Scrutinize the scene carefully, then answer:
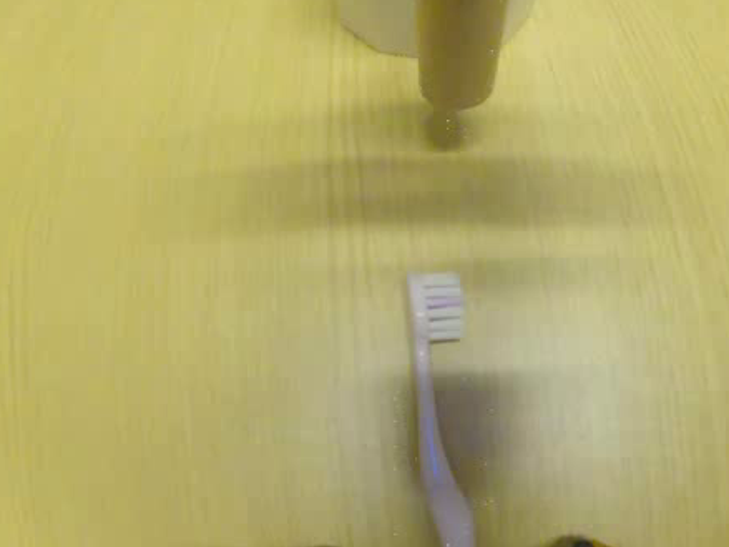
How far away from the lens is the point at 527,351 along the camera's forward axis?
14.4cm

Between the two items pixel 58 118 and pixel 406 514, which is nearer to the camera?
pixel 406 514

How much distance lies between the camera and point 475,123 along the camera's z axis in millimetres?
171

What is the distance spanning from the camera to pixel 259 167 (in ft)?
0.567

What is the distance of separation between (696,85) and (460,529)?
0.199 m

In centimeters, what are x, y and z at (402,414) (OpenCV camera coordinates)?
(1.0, 4.4, 14.1)

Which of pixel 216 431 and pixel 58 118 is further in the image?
pixel 58 118

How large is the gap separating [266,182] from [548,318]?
0.101 m

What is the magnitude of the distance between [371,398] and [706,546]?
0.383 ft

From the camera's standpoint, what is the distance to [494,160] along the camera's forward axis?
166 mm

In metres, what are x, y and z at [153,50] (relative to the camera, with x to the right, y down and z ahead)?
(-0.094, -0.112, 0.202)

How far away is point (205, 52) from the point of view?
196 mm

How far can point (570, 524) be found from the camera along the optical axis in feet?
0.410

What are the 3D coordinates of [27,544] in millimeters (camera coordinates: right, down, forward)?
(-131, 106, 144)

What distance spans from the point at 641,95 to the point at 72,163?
0.220 meters

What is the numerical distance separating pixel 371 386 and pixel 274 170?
0.279ft

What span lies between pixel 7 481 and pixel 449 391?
0.169 meters

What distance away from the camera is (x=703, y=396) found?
0.132m

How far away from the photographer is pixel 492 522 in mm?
128

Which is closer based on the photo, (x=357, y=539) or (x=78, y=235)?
(x=357, y=539)

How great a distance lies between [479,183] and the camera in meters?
0.163
